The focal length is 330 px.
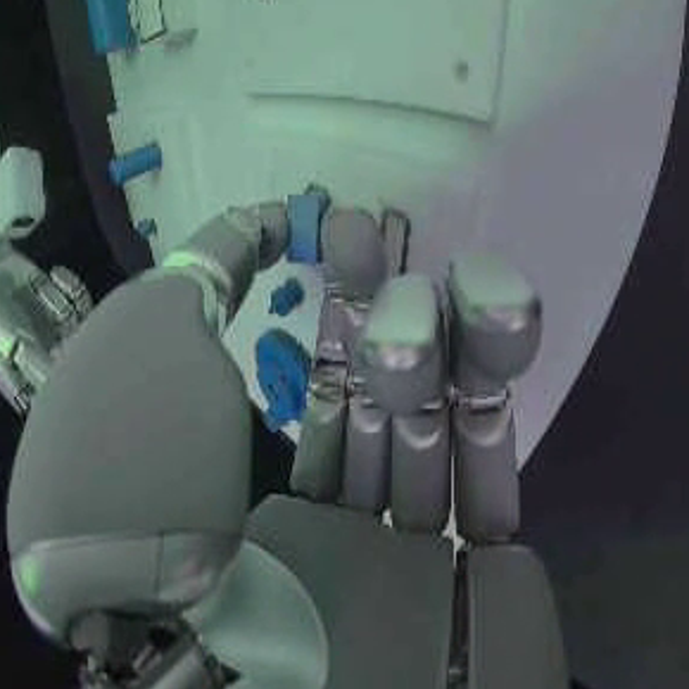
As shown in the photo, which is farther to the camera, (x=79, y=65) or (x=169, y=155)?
(x=79, y=65)

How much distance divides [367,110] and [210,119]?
0.350 feet

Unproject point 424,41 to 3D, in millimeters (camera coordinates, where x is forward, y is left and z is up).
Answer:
(79, -27, 71)

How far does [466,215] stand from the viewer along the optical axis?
104 mm

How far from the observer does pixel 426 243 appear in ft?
0.383

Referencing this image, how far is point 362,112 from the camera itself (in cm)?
10.8

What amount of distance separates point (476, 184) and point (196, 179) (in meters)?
0.178

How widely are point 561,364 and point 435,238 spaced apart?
61 mm

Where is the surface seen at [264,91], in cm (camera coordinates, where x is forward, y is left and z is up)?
(12.0, 3.2, 8.8)

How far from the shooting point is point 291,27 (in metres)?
0.099

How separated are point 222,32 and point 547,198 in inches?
6.10

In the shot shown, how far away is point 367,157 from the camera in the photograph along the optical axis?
11.5 cm

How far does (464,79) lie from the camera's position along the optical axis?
7.9cm

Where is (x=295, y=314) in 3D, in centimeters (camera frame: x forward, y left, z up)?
(19.5, 2.9, 1.4)

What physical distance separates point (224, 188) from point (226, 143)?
2.5 centimetres

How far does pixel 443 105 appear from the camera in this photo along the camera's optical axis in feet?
0.284

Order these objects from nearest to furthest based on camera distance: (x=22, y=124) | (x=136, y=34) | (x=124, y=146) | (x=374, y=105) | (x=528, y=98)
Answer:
(x=528, y=98)
(x=374, y=105)
(x=136, y=34)
(x=124, y=146)
(x=22, y=124)

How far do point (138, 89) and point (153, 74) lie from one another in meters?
0.032

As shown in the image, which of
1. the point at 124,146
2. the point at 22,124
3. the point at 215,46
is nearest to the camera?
the point at 215,46

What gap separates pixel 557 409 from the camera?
118 millimetres

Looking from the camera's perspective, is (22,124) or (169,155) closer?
(169,155)

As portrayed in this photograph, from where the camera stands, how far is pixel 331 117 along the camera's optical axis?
4.55 inches
